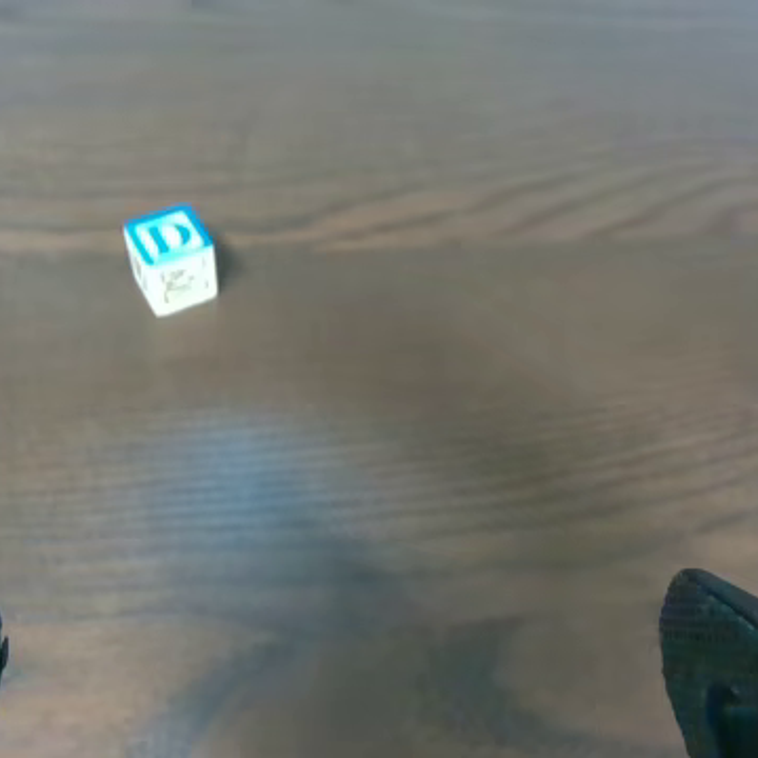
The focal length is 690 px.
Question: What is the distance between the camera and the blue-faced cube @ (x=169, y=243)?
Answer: Approximately 28.3 centimetres.

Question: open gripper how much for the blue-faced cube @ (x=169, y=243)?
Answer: I'd say 3.5 centimetres.

